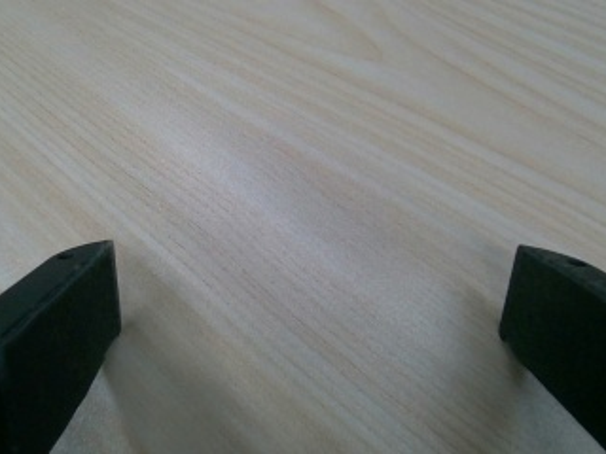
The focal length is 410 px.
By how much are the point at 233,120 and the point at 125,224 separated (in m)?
0.05

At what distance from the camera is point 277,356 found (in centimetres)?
9.5

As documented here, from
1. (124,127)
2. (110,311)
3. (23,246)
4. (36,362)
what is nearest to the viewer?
(36,362)

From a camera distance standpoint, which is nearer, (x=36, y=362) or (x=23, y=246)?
(x=36, y=362)

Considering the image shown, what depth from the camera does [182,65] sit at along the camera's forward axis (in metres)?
0.14

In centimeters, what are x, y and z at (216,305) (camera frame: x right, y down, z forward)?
(-2.1, 1.9, 9.9)

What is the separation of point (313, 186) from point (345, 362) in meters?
0.05

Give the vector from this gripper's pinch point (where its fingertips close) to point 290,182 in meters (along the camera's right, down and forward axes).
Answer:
(-0.003, -0.019, 0.005)

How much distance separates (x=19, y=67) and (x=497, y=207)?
0.16m

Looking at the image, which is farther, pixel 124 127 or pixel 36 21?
pixel 36 21

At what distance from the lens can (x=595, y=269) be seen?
0.247 ft

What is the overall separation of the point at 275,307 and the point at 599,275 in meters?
0.06

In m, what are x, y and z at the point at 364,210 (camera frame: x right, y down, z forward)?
(0.017, -0.004, 0.115)

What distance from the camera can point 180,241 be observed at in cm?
10.6

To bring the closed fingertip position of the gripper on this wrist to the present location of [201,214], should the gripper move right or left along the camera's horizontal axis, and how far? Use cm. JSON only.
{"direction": "left", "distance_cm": 2.7}

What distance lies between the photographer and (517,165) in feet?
0.41

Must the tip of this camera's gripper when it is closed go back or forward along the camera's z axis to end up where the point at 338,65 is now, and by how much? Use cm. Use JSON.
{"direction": "forward", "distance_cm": 2.9}

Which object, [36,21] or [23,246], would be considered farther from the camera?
[36,21]

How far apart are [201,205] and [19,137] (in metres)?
0.06

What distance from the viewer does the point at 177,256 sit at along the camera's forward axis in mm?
104

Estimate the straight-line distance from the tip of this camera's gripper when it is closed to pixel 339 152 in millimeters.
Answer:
33

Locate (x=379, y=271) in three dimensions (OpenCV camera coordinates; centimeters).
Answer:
(1.9, 1.1, 10.7)

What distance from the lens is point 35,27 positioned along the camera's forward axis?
14.1 cm

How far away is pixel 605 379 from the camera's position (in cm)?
6.7

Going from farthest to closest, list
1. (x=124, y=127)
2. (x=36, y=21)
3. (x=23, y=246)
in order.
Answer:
(x=36, y=21), (x=124, y=127), (x=23, y=246)

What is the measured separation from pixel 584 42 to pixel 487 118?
0.06 m

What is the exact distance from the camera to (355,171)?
0.12m
